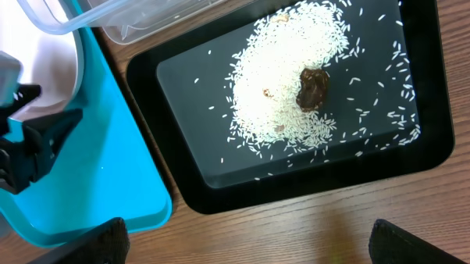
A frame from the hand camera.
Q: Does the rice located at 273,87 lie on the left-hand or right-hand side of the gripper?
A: Right
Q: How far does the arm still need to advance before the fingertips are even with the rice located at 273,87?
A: Roughly 18.9 cm
